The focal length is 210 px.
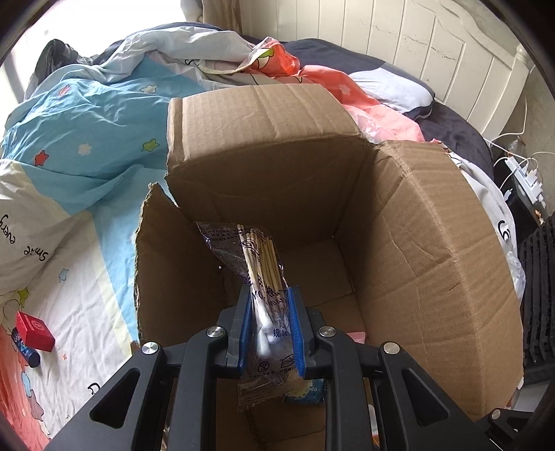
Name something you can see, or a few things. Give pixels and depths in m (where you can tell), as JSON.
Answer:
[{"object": "white headboard", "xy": [434, 51]}, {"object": "open cardboard box", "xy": [416, 221], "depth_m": 0.119}, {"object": "red box", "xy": [34, 330]}, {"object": "power strip", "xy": [523, 181]}, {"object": "crumpled duvet", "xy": [86, 121]}, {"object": "dark blue tube", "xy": [26, 349]}]

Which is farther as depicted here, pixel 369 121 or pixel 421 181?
pixel 369 121

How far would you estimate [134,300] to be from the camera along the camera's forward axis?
0.084 metres

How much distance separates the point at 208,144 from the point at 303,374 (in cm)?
13.8

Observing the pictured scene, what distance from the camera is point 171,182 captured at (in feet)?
0.429

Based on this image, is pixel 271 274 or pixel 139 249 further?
pixel 271 274

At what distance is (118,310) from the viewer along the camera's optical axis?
23.5cm

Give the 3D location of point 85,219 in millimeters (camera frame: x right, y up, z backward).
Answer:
(-365, 36, -307)

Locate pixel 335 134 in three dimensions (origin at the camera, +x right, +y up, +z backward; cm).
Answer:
(4.7, 7.4, -13.6)

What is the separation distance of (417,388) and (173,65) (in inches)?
21.15

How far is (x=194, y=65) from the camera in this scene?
304mm

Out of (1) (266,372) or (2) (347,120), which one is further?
(2) (347,120)

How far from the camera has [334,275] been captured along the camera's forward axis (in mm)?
245

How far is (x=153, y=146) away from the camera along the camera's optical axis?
328 millimetres

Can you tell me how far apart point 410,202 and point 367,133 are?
0.639 feet

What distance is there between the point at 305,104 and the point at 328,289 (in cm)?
19.5

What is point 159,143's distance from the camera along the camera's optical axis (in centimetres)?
33.0

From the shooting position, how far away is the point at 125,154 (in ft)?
0.985
